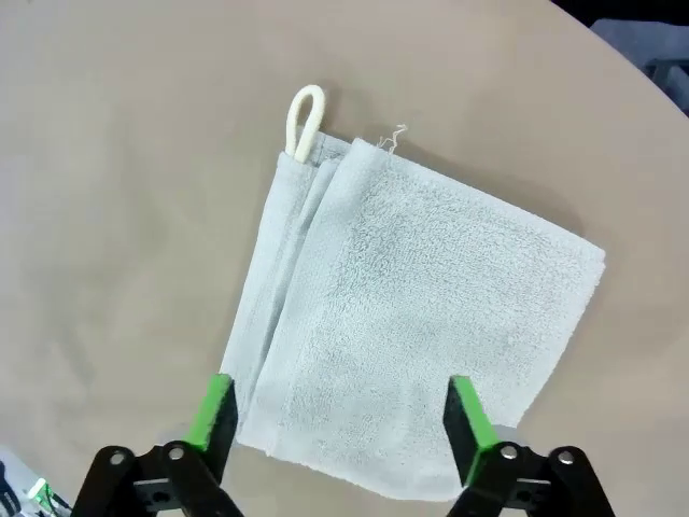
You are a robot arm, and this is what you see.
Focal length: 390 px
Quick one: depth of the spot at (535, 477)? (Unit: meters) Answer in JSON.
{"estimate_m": 0.077}
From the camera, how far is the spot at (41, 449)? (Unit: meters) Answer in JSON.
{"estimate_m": 0.298}
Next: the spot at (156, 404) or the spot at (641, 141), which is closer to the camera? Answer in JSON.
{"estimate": "spot at (641, 141)"}
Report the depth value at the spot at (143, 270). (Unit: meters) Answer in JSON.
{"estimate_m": 0.220}
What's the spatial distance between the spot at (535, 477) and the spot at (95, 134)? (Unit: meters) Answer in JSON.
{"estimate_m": 0.271}
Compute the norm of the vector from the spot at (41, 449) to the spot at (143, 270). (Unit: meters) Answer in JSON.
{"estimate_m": 0.299}
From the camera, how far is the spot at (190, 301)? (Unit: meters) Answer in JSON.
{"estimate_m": 0.222}
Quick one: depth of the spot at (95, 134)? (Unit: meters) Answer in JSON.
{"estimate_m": 0.197}
